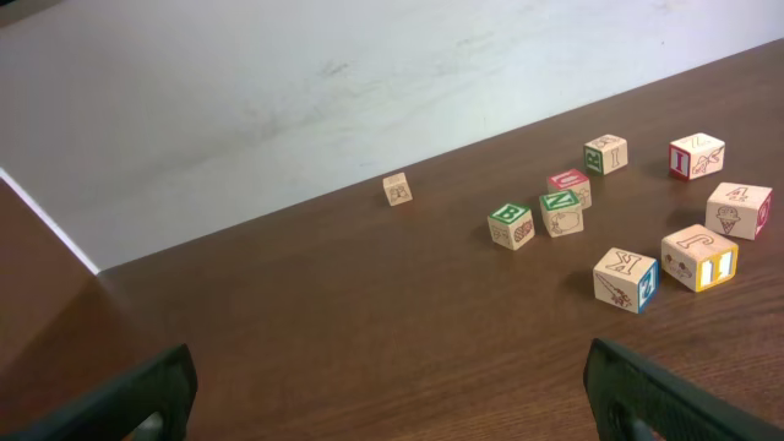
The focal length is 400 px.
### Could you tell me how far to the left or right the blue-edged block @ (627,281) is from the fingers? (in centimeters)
About 15.9 centimeters right.

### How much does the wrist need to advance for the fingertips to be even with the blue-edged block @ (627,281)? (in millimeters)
152 millimeters along the approach axis.

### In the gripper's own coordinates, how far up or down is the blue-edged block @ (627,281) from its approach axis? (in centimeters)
You'd move 8.2 centimeters down.

